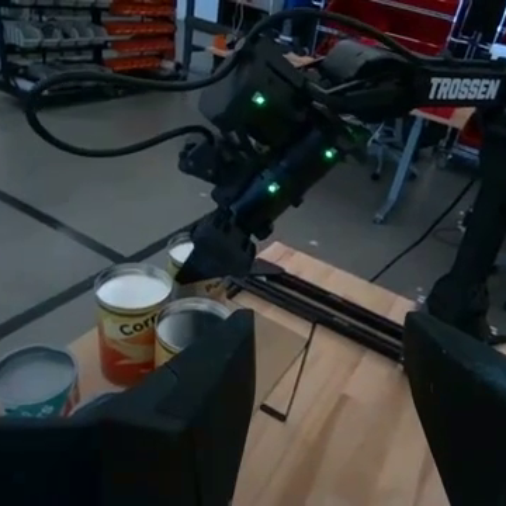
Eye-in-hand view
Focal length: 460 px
- the can at (33, 377) vertical alignment error from the tool axis, hand camera (centimetres; count up as positive): -16.1
- lateral move to align with the can at (33, 377) (centimetres; count right as positive): -22.4
- the can at (33, 377) z-depth (centimetres): 36.5
